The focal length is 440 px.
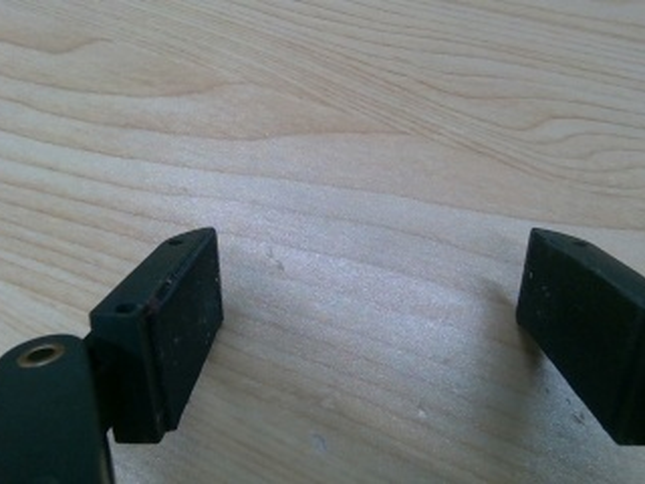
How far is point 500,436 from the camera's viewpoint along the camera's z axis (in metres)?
0.090

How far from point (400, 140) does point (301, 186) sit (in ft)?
0.107

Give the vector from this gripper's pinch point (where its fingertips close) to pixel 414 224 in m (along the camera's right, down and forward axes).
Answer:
(0.012, -0.011, 0.002)

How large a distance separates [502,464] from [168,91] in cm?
13.6

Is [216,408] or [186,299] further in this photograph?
[216,408]

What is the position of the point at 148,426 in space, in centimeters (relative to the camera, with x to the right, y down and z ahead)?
(-2.6, 2.7, 6.5)

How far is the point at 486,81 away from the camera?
13.8 centimetres

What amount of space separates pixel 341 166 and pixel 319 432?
6.9 centimetres

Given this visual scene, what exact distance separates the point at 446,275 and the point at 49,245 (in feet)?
0.334

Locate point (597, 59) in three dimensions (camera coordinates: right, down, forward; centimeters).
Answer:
(9.1, -6.1, 14.2)

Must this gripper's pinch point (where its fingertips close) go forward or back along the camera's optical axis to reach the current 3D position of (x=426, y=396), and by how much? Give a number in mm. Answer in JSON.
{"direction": "back", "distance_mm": 18}

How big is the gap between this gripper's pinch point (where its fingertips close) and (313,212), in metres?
0.021

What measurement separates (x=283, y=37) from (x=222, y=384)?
0.377 feet

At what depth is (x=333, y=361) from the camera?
98mm

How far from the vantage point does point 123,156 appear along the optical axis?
0.128 metres

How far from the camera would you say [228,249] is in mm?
113

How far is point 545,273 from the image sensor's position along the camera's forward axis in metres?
0.081

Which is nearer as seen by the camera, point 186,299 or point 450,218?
point 186,299

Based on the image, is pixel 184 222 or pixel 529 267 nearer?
pixel 529 267

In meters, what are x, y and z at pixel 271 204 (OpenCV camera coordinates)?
(-0.014, -0.010, 0.118)

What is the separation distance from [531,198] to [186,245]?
90 mm

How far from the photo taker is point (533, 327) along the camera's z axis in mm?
92

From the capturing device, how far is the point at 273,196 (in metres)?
0.120

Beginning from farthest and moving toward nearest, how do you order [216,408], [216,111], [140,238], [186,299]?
[216,111]
[140,238]
[216,408]
[186,299]

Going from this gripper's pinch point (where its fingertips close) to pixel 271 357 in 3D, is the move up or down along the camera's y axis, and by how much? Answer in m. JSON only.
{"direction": "down", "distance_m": 0.020}

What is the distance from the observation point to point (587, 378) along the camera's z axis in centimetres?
7.0

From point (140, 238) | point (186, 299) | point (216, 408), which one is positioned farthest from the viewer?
point (140, 238)
